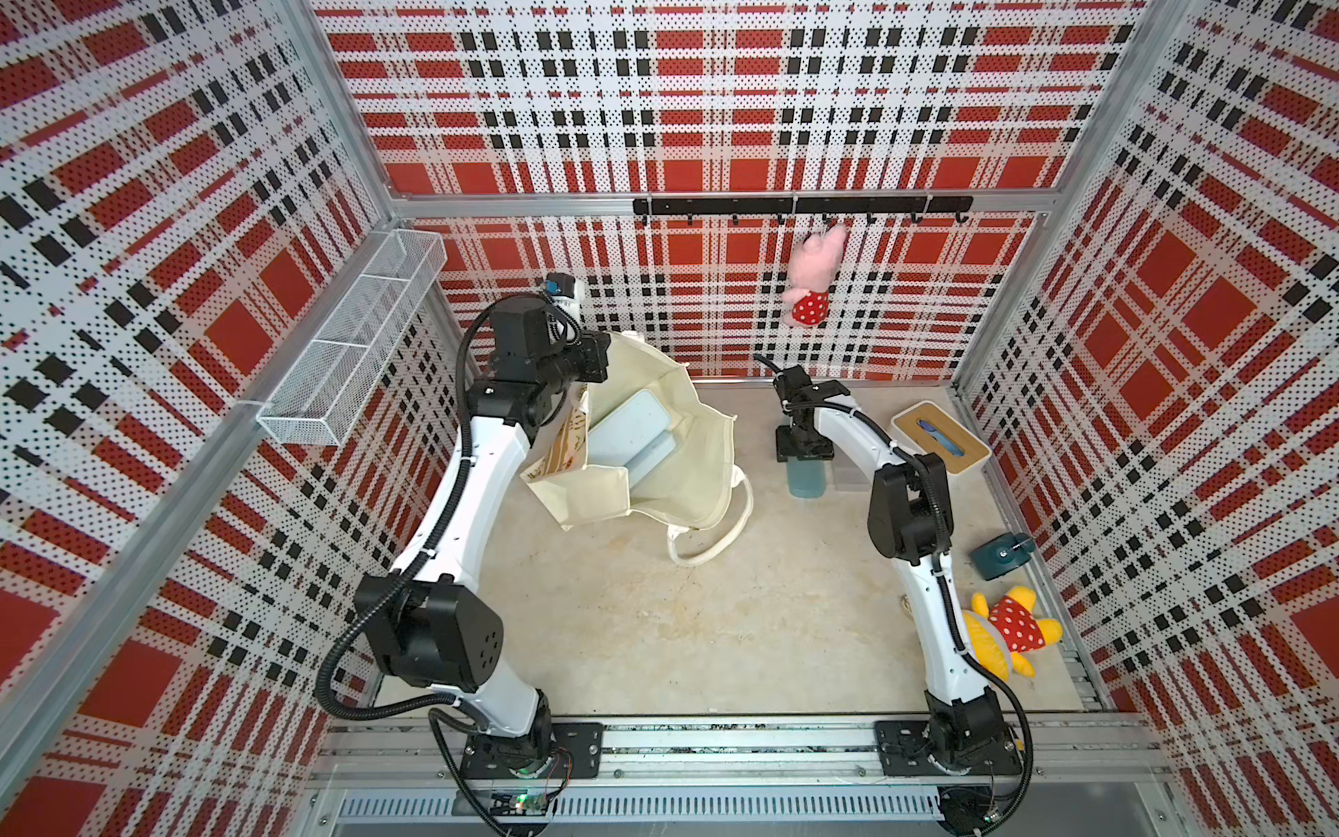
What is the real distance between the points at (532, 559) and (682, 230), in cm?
68.4
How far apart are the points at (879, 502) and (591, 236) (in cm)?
72.3
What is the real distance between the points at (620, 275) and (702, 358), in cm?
30.4
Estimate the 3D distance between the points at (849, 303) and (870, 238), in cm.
16.1
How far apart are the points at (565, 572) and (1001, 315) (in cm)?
103.2
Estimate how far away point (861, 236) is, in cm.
99.9
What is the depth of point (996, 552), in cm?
85.5
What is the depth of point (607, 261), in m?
1.03
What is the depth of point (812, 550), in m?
0.96
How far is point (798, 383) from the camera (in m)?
0.90
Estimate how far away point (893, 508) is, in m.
0.65
